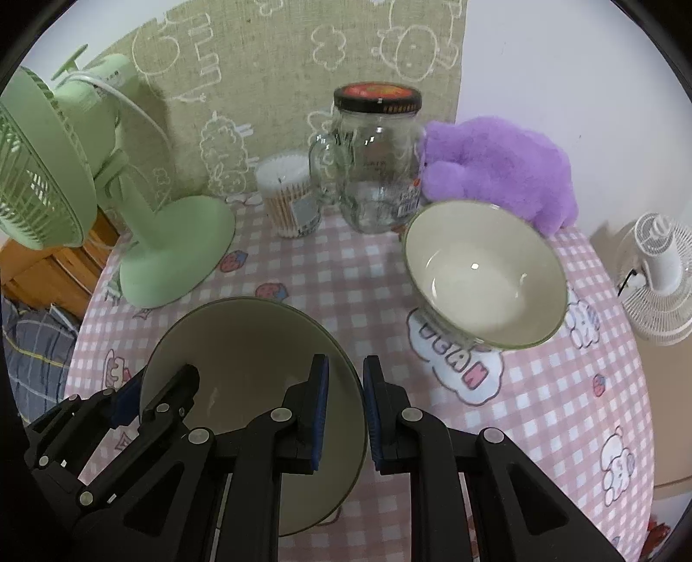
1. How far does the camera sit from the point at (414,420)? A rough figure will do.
Roughly 7 centimetres from the viewpoint.
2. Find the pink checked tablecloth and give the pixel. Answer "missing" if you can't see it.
(329,276)
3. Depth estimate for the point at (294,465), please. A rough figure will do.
Close to 6 centimetres.
